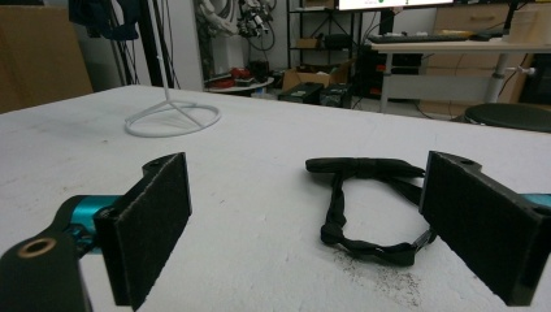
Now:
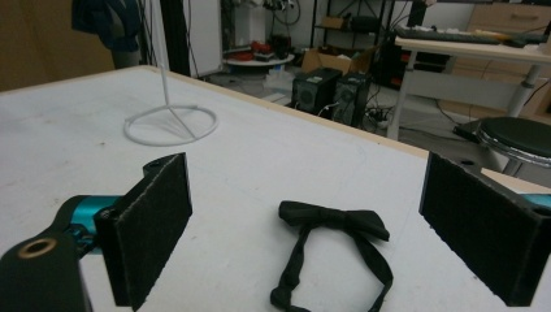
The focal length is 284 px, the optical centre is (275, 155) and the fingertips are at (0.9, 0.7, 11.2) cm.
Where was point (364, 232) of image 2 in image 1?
[397, 175]
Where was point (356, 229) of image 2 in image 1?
[389, 173]
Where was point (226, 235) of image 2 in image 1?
[256, 196]
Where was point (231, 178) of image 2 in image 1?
[248, 153]
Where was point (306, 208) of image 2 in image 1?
[334, 159]
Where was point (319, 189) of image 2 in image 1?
[339, 150]
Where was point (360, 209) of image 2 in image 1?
[388, 158]
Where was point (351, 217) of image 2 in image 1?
[382, 163]
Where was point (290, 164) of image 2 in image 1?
[304, 136]
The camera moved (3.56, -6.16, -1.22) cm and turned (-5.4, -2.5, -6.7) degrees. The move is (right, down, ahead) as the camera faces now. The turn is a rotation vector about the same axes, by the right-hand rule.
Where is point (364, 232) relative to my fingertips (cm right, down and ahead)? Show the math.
In image 1: (397, 175)
Lens distortion: small
With the camera's turn undone = (397, 175) rotated by (5.4, 2.5, 6.7) degrees = (410, 163)
Shift in y = 163 - 232 = -69 px
Pixels from centre = 163 - 155 = 8 px
Depth = (focal length · move down - pixels from centre · move ahead) / shift = (284 · (-6.16) - 8 · (-1.22)) / (-69) = (-1749.44 - (-9.76)) / (-69) = -1739.68 / (-69) = 25.2 cm
Right of the camera = (x - centre x) · depth / focal length = (364 - 275) · 25.2 / 284 = 7.9 cm
Down from the camera = (y - centre y) · depth / focal length = (232 - 155) · 25.2 / 284 = 6.8 cm
Offset = (right, down, depth) - fingertips = (7.9, 6.8, 25.2) - (0.9, 0.7, 11.2) = (7.0, 6.1, 14.0) cm
Is that point where the fingertips would close? no
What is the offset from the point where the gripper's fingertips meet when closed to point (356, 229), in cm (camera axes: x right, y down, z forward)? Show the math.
In image 1: (389, 173)
Lens distortion: small
With the camera's turn undone = (389, 173) rotated by (5.4, 2.5, 6.7) degrees = (402, 160)
Shift in y = 160 - 229 = -69 px
Pixels from centre = 160 - 155 = 5 px
Depth = (focal length · move down - pixels from centre · move ahead) / shift = (284 · (-6.16) - 5 · (-1.22)) / (-69) = (-1749.44 - (-6.1)) / (-69) = -1743.34 / (-69) = 25.3 cm
Right of the camera = (x - centre x) · depth / focal length = (356 - 275) · 25.3 / 284 = 7.2 cm
Down from the camera = (y - centre y) · depth / focal length = (229 - 155) · 25.3 / 284 = 6.6 cm
Offset = (right, down, depth) - fingertips = (7.2, 6.6, 25.3) - (0.9, 0.7, 11.2) = (6.3, 5.9, 14.1) cm
Is that point where the fingertips would close? no
